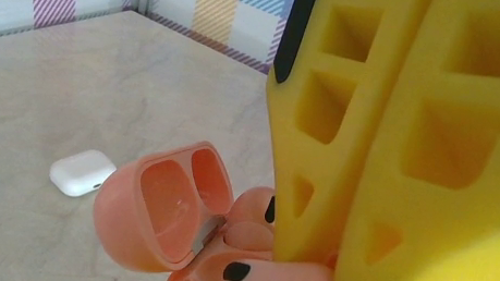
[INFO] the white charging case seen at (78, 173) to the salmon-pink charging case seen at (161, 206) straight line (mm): 335
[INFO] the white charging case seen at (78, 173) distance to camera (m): 0.399
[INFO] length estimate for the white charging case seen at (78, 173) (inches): 2.3
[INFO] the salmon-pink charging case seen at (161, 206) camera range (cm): 8.6
